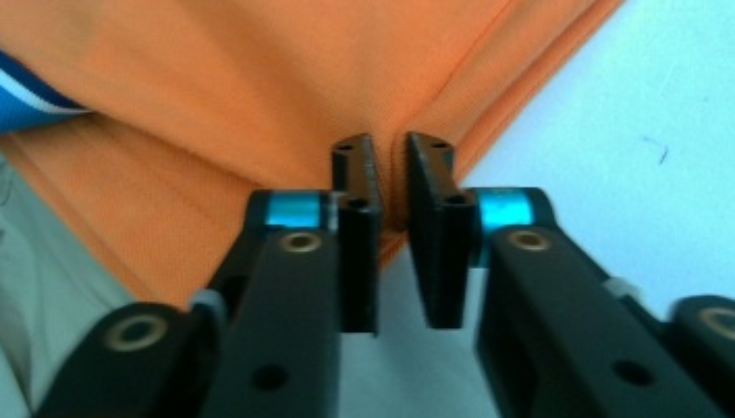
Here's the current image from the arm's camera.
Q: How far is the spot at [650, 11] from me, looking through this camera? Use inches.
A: ~5.5 inches
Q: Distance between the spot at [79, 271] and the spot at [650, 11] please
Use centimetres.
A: ~27.1 centimetres
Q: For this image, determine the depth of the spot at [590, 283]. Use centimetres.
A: ~6.4 centimetres
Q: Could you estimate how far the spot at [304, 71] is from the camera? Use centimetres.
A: ~13.7 centimetres
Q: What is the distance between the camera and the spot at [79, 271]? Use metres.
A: ~0.230 metres
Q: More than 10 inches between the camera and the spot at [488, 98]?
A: no
